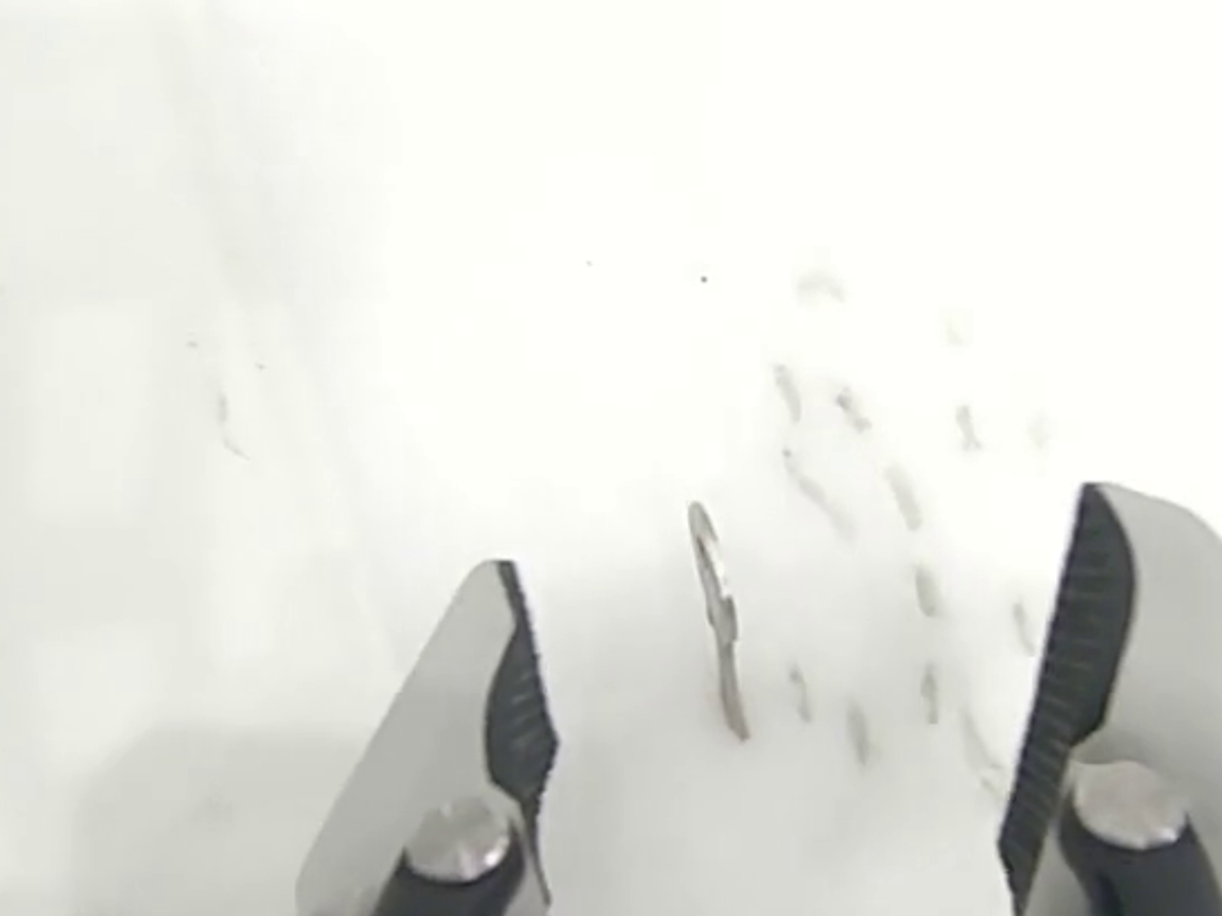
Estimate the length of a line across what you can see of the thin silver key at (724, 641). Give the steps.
Actual size ≈ 3.3 cm
Edges: (701, 506), (742, 740)
Size in pixels = √((742 - 701)² + (740 - 506)²) = 238 px
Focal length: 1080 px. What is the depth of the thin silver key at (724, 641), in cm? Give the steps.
Distance = focal length · actual size / size in pixels = 1080 · 3.3 / 238 = 15.0 cm
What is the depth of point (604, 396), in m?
0.152
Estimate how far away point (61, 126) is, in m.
0.148
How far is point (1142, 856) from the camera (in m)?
0.080
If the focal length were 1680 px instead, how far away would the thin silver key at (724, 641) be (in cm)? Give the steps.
Distance = focal length · actual size / size in pixels = 1680 · 3.3 / 238 = 23.3 cm
